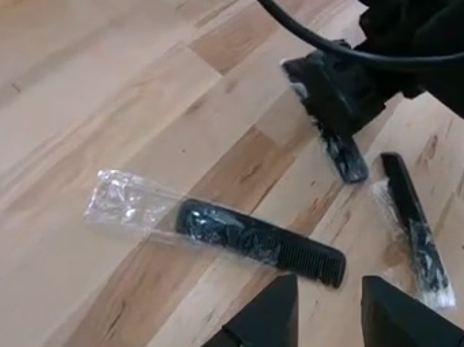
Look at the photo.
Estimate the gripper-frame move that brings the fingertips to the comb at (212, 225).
62 millimetres left / 50 millimetres down / 189 millimetres forward.

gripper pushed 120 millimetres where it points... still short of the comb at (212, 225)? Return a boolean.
True

